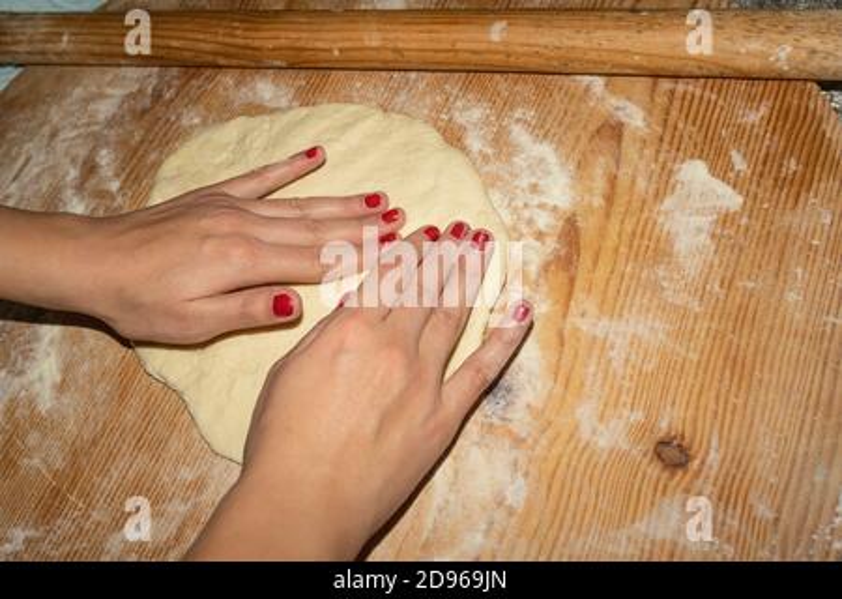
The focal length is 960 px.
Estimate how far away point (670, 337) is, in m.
0.617
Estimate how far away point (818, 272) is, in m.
0.619
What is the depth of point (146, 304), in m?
0.611
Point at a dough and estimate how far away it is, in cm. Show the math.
Location: (343, 173)
Opposite edges: (174, 390), (414, 120)
Span in pixels = √((414 - 174)² + (390 - 120)²) = 361 px
Real span ≈ 25.0 cm
Depth = focal length × real span / span in pixels = 960 × 25.0 / 361 = 66.5 cm
